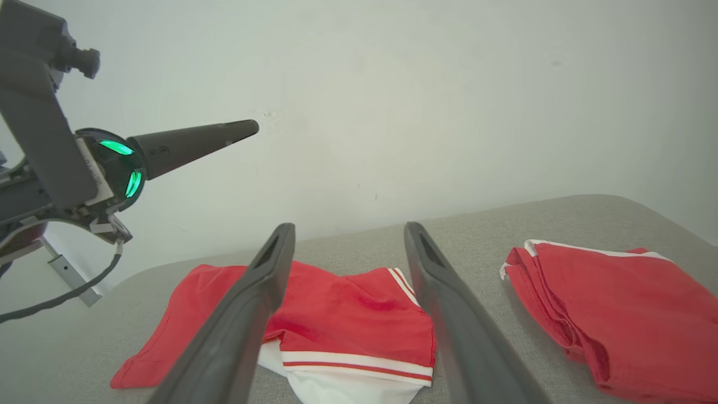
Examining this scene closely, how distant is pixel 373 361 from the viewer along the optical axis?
0.812 ft

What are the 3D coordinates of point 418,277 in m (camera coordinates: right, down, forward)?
(0.020, 0.025, 0.089)

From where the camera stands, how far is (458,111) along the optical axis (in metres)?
0.540

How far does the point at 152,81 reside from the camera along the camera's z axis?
59.9 cm

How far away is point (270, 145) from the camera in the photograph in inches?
24.55

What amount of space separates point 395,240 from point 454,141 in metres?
0.259

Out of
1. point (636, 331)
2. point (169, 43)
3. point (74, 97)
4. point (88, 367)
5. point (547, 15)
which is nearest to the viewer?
point (636, 331)

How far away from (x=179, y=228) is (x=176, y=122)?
307 millimetres

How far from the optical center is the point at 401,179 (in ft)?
2.019

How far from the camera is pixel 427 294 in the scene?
0.083 meters

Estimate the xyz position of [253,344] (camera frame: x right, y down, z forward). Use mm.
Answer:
(-26, 37, 69)

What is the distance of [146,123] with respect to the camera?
2.114 feet

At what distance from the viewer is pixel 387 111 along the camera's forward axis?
1.831 ft

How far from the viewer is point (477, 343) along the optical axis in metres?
0.063

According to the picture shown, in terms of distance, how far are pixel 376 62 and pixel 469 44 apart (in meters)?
0.170

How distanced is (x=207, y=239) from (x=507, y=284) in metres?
0.750

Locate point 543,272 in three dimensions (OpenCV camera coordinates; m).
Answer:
(0.174, 0.068, 0.253)

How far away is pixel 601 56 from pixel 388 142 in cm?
40.9

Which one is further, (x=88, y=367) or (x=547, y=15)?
(x=547, y=15)

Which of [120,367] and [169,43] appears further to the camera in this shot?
[169,43]

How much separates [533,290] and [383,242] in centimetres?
23.6

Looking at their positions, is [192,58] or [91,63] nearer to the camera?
[91,63]

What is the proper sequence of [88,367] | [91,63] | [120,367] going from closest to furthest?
[91,63] < [120,367] < [88,367]
